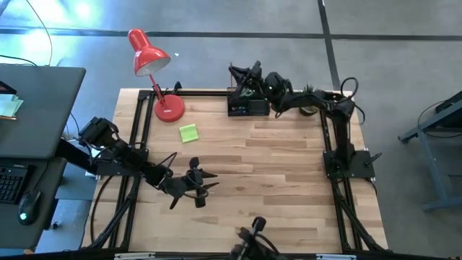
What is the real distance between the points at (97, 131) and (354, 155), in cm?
94.6
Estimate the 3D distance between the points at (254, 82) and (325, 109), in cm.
27.3
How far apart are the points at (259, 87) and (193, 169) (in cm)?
40.7
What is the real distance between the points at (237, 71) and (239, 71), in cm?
1.0
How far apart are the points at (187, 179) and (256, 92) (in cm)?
43.4
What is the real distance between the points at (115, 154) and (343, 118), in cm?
70.3
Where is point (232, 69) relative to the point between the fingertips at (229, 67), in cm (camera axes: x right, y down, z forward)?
1.2, 1.1, -1.0
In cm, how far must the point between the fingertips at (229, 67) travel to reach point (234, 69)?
2.3
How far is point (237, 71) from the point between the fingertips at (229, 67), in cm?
3.6
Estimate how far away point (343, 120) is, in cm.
73.2
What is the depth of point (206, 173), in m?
0.899
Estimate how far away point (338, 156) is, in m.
0.908
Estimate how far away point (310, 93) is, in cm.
79.5
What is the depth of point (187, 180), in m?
0.843
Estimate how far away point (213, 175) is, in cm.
91.3
